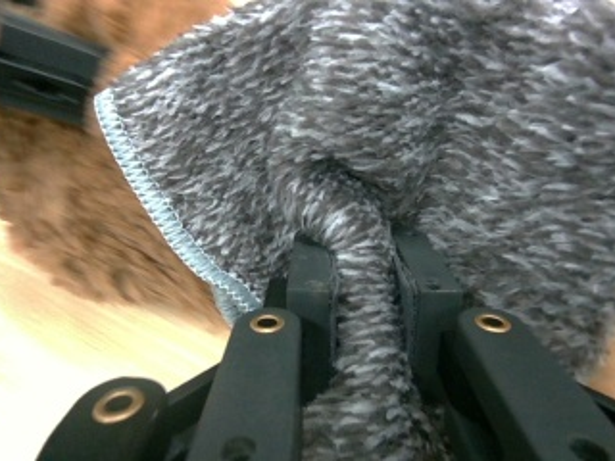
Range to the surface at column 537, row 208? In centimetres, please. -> 8.9 centimetres.
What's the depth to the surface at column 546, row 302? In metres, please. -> 0.092 metres.
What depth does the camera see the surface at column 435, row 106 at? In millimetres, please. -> 88 millimetres.
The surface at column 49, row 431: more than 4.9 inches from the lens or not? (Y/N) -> Y.
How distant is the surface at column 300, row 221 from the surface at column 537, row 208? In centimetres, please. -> 5.2 centimetres.
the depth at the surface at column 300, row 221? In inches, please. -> 3.7 inches.
